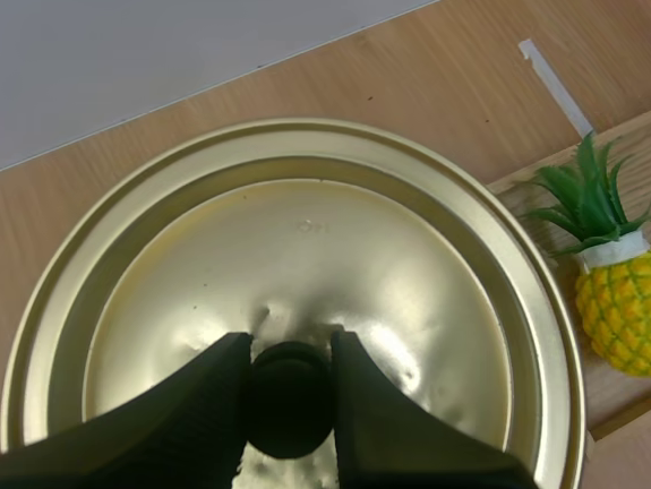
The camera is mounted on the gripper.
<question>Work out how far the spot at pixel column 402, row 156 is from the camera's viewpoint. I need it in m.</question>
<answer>0.152 m</answer>
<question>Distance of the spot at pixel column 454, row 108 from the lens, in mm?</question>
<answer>310 mm</answer>
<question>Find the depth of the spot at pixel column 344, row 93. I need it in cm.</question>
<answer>31.2 cm</answer>
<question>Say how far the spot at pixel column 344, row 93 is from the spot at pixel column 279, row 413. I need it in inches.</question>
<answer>9.9 in</answer>
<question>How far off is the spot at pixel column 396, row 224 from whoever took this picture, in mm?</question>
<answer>154 mm</answer>
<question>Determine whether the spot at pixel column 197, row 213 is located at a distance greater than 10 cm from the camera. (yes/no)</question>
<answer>Yes</answer>
